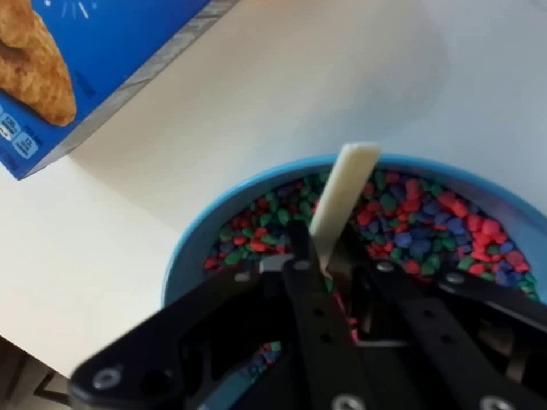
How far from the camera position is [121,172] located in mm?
239

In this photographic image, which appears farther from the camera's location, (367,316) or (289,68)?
(289,68)

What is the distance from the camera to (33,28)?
0.551 feet

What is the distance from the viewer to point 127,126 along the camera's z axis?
0.741 ft

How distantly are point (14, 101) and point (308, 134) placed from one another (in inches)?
5.48

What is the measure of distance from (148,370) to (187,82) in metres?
0.16

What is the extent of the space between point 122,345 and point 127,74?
0.12 metres

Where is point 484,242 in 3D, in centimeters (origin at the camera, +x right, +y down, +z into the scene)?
(8.4, 1.5, 17.6)

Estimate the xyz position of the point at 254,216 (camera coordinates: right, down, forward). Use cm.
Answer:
(-0.9, 0.5, 18.7)

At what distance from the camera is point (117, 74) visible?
0.17 metres

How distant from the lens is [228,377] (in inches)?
4.42

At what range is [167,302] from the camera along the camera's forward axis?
0.602ft

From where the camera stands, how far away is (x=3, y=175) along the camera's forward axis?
256 millimetres

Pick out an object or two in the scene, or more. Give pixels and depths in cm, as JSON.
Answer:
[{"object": "pale handle", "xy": [347, 177], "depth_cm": 13.2}]

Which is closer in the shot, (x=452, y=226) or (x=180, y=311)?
(x=180, y=311)

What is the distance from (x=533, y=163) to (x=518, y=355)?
4.70 inches

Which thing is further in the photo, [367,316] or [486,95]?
[486,95]

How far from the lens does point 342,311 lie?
100 millimetres
